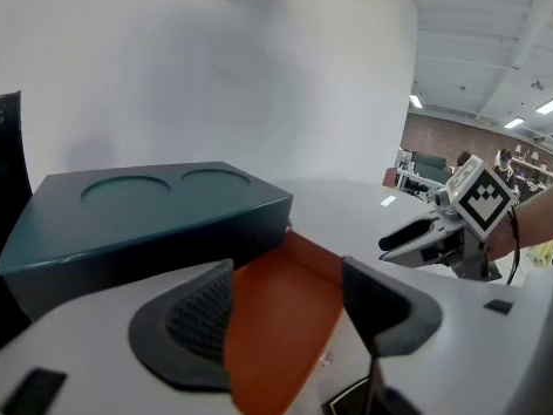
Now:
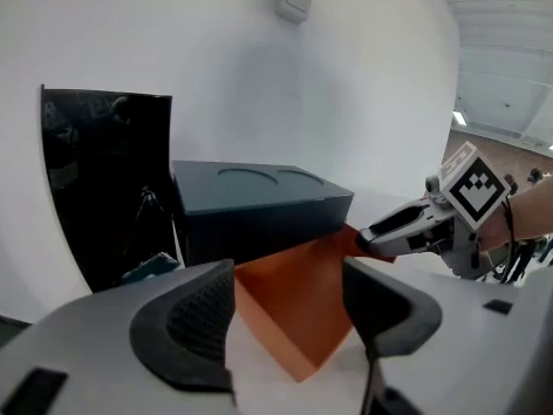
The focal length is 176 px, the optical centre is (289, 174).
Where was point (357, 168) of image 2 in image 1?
[312, 159]
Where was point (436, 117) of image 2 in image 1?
[393, 104]
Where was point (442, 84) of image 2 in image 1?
[398, 71]
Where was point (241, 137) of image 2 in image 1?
[165, 132]
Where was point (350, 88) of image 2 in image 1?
[299, 70]
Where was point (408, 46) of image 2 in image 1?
[364, 29]
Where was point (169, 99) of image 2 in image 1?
[17, 96]
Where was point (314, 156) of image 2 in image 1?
[260, 149]
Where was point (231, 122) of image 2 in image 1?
[150, 115]
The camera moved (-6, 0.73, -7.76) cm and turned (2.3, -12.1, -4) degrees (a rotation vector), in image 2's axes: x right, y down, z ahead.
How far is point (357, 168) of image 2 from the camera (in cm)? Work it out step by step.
Same point in image 1: (312, 159)
Lens distortion: small
Without the rotation = (312, 159) rotated by (-2.3, 12.1, 4) degrees = (352, 169)
Parallax in x = 352 − 357 = -5 px, too small to triangulate
Depth ≈ 77.3 cm
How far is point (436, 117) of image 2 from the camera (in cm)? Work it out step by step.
Same point in image 1: (393, 104)
Lens distortion: too large to triangulate
Depth ≈ 114.4 cm
